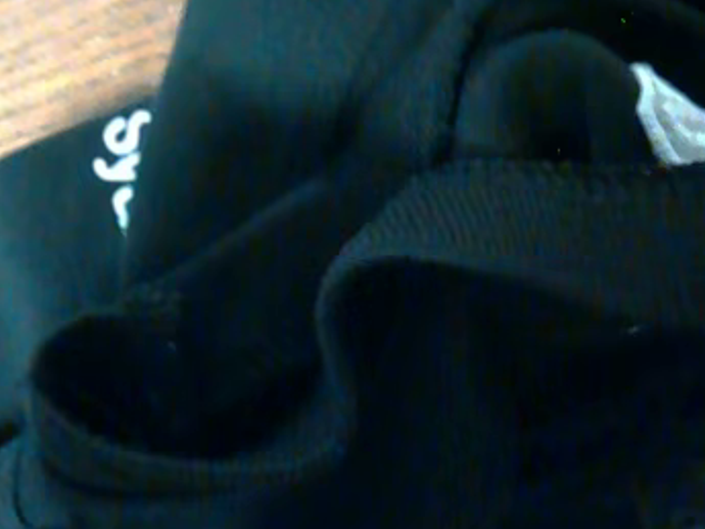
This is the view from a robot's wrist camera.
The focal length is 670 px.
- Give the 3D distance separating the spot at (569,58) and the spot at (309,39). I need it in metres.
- About 0.042 metres.
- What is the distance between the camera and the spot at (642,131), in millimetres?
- About 91 millimetres from the camera.
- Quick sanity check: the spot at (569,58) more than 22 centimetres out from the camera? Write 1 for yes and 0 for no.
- 0
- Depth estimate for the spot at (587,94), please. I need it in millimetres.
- Around 92 millimetres.
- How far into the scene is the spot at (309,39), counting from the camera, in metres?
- 0.110 metres, roughly.
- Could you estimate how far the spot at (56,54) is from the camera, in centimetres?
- Maybe 16.5 centimetres.
